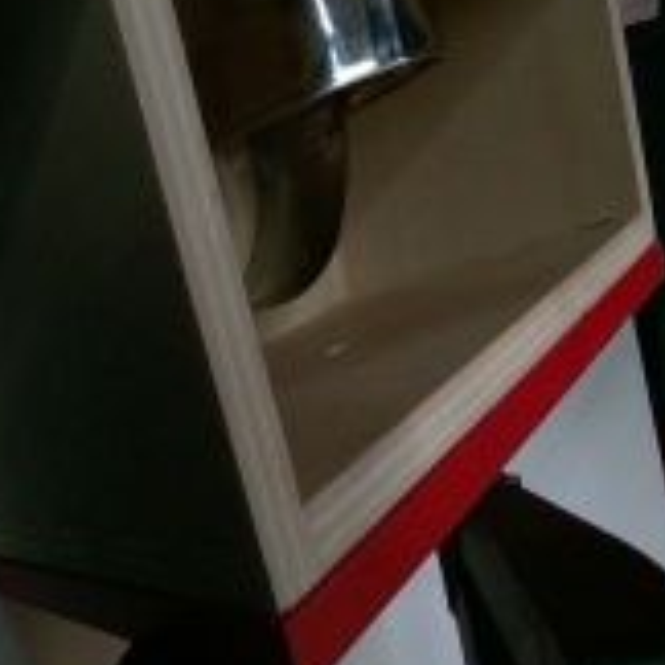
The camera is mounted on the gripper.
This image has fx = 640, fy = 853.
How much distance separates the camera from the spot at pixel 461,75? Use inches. 6.1 in
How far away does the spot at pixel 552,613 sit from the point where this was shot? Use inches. 3.2 in
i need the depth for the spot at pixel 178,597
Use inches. 3.2 in
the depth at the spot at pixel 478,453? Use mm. 97 mm
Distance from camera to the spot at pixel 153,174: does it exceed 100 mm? nope
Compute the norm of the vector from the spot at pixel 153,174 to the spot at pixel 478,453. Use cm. 5.8 cm
